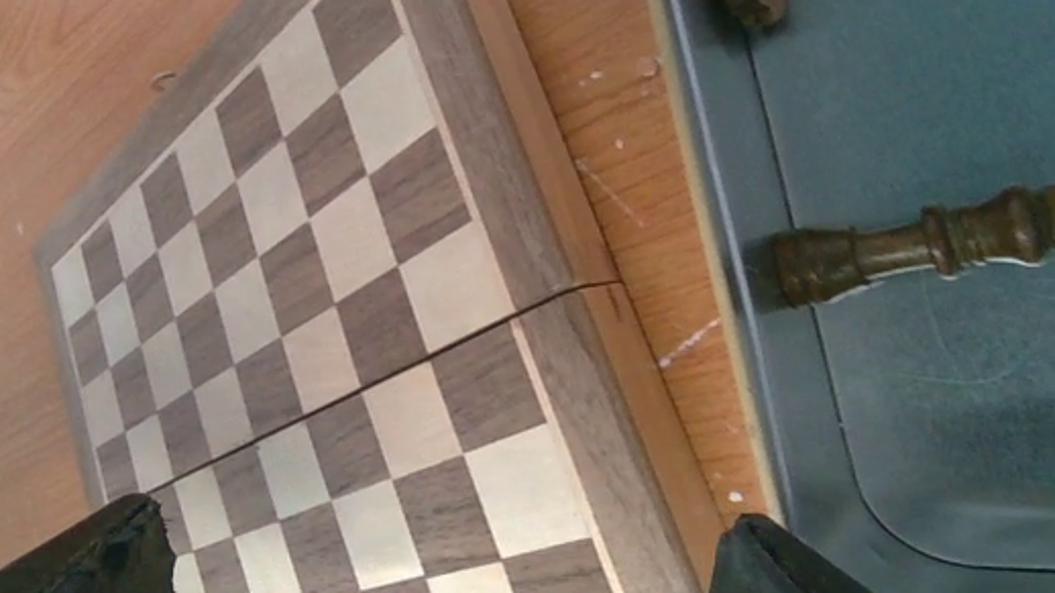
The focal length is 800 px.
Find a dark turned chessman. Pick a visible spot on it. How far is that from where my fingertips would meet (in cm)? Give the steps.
Where the fingertips would meet: pixel (451, 541), depth: about 9.6 cm
Dark turned chessman: pixel (821, 263), depth: about 16.2 cm
Forward = object depth - fingertip depth = 16.2 - 9.6 = 6.6 cm
Right of the fingertips: about 7.7 cm
Down from the fingertips: about -3.4 cm
Total distance = sqrt(forward^2 + right^2 + down^2) = sqrt(6.6^2 + 7.7^2 + (-3.4)^2) = 10.7 cm
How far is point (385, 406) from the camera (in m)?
0.241
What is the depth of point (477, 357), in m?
0.217
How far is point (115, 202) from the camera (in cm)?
34.6
